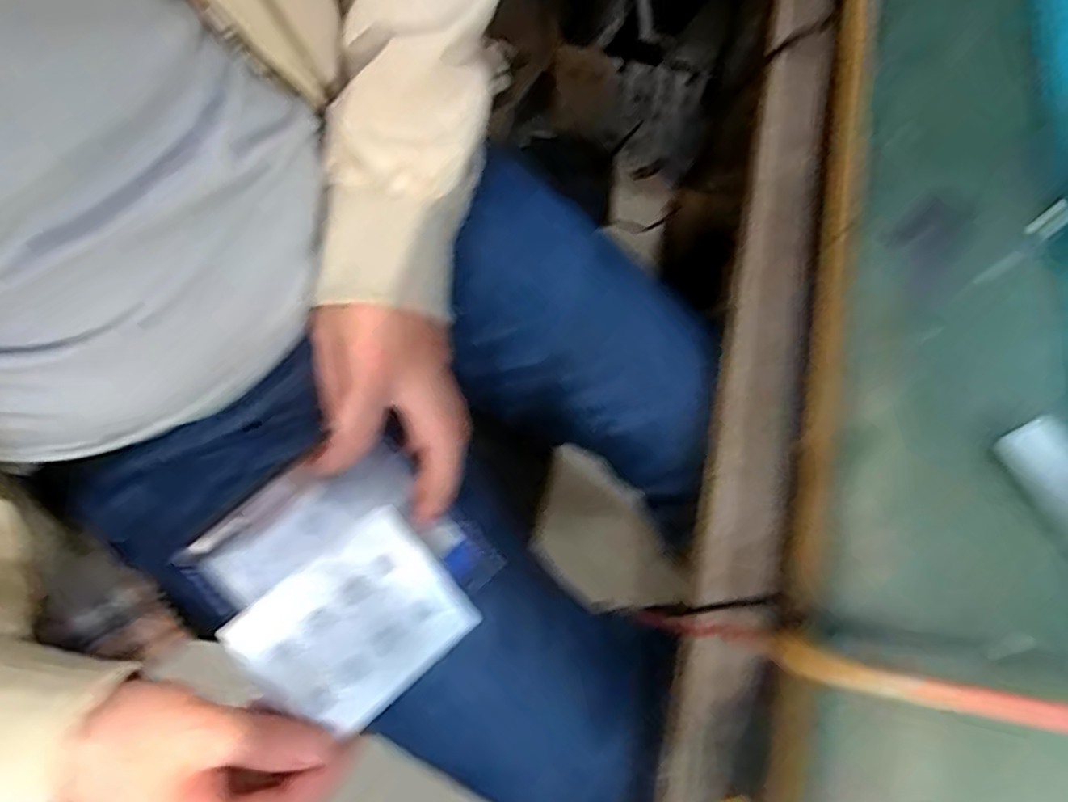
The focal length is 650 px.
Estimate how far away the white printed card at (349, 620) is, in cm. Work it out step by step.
Edge pixels: (267, 703), (441, 563)
Real span ≈ 11.7 cm
Apparent span = √((441 − 267)² + (703 − 563)²) = 223 px
Distance from the camera = focal length × real span / apparent span = 650 × 11.7 / 223 = 34.1 cm
